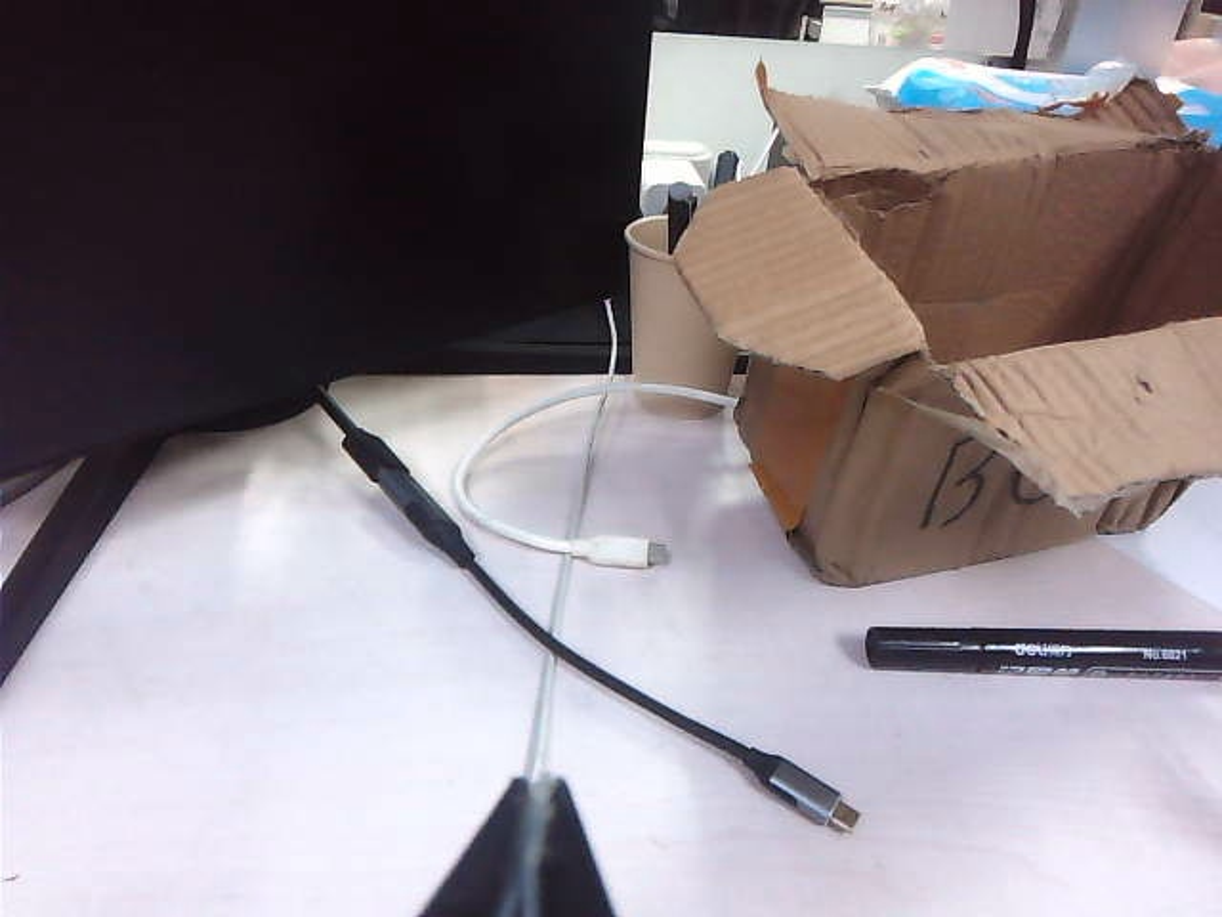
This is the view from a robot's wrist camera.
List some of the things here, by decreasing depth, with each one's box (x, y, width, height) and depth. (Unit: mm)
- blue white plastic package: [869, 57, 267, 56], 492 mm
- brown paper cup: [624, 216, 113, 202], 440 mm
- brown cardboard box: [676, 78, 546, 507], 409 mm
- white usb-c cable: [453, 382, 284, 187], 365 mm
- black pen: [865, 627, 357, 53], 320 mm
- black monitor: [0, 0, 651, 480], 303 mm
- black usb-c cable: [319, 388, 540, 443], 264 mm

